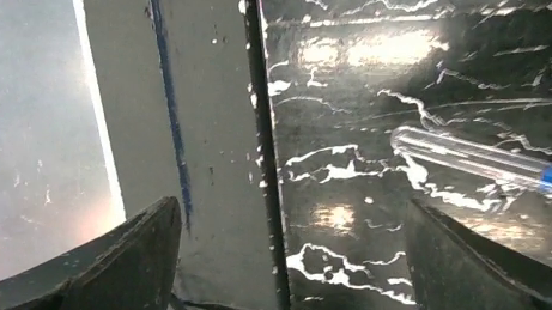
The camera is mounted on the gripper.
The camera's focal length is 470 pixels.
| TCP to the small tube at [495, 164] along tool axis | 5 centimeters |
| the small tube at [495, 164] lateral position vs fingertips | 9 centimeters right |
